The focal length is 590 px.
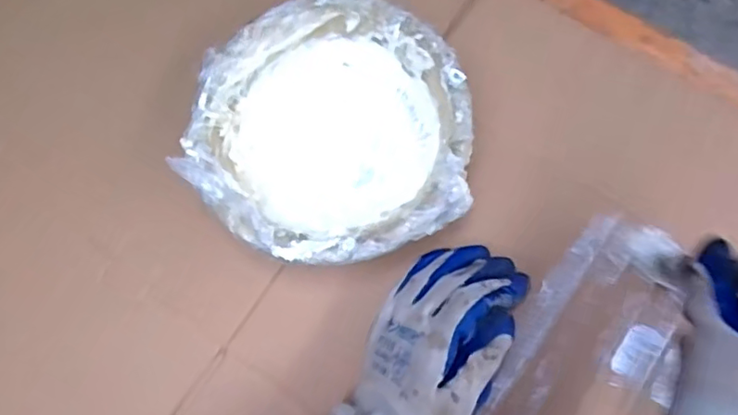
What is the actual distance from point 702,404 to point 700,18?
1.402 metres

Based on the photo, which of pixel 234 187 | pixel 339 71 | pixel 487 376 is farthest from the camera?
pixel 339 71

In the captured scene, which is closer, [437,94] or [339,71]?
[437,94]

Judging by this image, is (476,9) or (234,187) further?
(476,9)

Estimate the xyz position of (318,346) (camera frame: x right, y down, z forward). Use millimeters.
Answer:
(-38, 103, 440)

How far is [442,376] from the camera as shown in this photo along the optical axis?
0.364m

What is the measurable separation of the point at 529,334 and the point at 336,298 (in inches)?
5.62

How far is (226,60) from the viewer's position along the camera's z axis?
0.424 metres

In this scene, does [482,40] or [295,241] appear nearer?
[295,241]

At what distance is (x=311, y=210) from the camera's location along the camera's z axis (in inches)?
17.59

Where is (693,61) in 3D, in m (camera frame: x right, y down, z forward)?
(0.286, -0.129, 0.528)

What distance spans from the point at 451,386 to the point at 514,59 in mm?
258

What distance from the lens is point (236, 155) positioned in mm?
444

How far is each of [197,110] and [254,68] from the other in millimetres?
55

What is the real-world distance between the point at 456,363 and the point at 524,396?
0.089 meters

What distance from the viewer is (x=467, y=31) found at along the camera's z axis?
0.483 meters

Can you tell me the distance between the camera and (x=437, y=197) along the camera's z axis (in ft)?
1.272

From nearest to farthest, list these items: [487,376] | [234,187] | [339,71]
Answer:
[487,376]
[234,187]
[339,71]

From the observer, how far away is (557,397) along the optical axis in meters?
0.430

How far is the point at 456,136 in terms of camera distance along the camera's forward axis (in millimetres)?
398

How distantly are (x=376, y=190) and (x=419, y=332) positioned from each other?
12.5 centimetres

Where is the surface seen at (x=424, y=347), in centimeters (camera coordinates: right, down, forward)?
(3.4, 8.7, 37.2)

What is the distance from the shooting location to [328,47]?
0.469 metres
